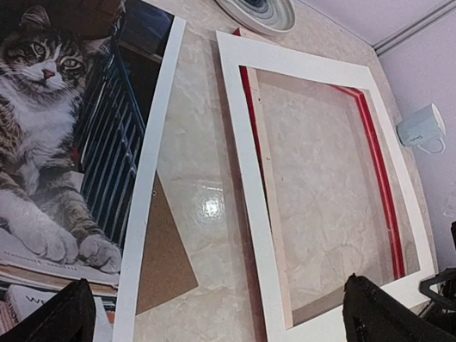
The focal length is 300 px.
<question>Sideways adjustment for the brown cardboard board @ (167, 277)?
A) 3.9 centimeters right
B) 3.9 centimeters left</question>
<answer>B</answer>
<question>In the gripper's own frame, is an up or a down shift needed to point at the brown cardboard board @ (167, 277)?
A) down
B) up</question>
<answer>A</answer>
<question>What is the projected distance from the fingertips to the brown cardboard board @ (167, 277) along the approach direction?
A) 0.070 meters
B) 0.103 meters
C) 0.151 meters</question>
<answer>B</answer>
